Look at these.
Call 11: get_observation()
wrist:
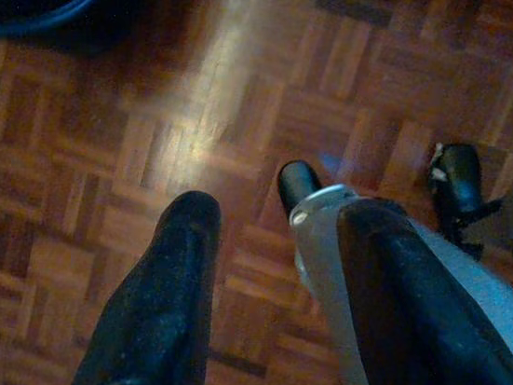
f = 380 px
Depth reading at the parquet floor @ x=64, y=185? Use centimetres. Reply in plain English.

The depth at the parquet floor @ x=64, y=185 is 69.7 cm.

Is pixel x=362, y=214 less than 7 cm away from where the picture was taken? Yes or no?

no

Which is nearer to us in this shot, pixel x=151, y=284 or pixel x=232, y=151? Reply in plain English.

Between pixel x=232, y=151 and pixel x=151, y=284, the nearer to the camera turns out to be pixel x=151, y=284.

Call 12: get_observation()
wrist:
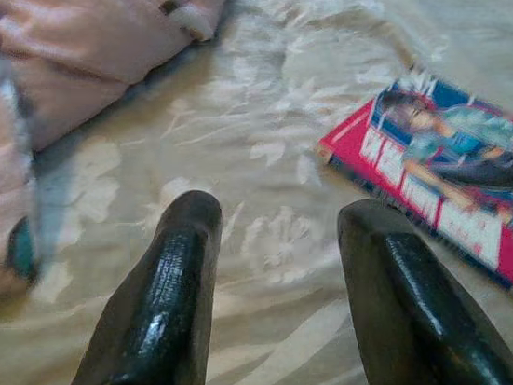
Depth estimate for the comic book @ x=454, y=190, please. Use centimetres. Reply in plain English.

The comic book @ x=454, y=190 sits 29.3 cm from the camera.

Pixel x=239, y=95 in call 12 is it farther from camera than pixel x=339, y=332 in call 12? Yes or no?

yes

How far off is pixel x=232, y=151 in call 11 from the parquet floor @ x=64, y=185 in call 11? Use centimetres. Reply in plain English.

Straight-line distance, the parquet floor @ x=64, y=185 in call 11 to pixel x=232, y=151 in call 11: 32.7 cm.

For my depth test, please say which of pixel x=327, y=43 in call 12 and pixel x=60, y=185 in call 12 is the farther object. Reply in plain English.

Measured from the camera, the farther of pixel x=327, y=43 in call 12 and pixel x=60, y=185 in call 12 is pixel x=327, y=43 in call 12.

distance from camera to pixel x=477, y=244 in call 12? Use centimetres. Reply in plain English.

The camera is separated from pixel x=477, y=244 in call 12 by 26.7 cm.

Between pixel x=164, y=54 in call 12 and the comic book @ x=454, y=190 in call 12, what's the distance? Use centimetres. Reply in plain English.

Straight-line distance, pixel x=164, y=54 in call 12 to the comic book @ x=454, y=190 in call 12: 28.6 cm.

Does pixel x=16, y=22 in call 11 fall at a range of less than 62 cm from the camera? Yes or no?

yes

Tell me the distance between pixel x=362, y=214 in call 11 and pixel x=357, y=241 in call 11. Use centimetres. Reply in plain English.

The distance from pixel x=362, y=214 in call 11 to pixel x=357, y=241 in call 11 is 0.8 cm.

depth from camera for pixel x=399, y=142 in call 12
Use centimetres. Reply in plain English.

In camera coordinates, pixel x=399, y=142 in call 12 has a depth of 32.1 cm.

